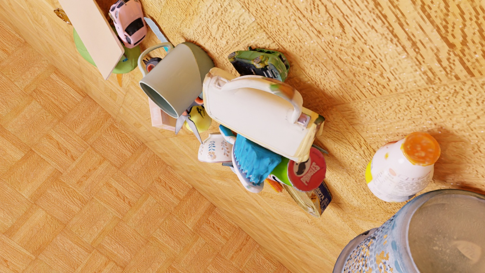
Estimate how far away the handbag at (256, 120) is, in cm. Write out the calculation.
Edge pixels: (205, 76), (321, 134)
Physical span across the line of sight ≈ 16.8 cm
Span in the image = √((321 − 205)² + (134 − 76)²) = 130 px
Focal length ≈ 350 px
Depth = focal length × physical span / span in the image = 350 × 16.8 / 130 = 45.2 cm
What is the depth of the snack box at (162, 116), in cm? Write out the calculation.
Edge pixels: (148, 98), (174, 131)
Physical span across the line of sight ≈ 9.9 cm
Span in the image = √((174 − 148)² + (131 − 98)²) = 42 px
Depth = focal length × physical span / span in the image = 350 × 9.9 / 42 = 82.5 cm
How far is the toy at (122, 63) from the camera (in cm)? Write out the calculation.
Edge pixels: (53, 11), (140, 53)
Physical span across the line of sight ≈ 21.8 cm
Span in the image = √((140 − 53)² + (53 − 11)²) = 97 px
Depth = focal length × physical span / span in the image = 350 × 21.8 / 97 = 78.7 cm
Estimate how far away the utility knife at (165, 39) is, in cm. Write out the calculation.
Edge pixels: (147, 17), (202, 98)
Physical span across the line of sight ≈ 18.6 cm
Span in the image = √((202 − 147)² + (98 − 17)²) = 98 px
Depth = focal length × physical span / span in the image = 350 × 18.6 / 98 = 66.4 cm
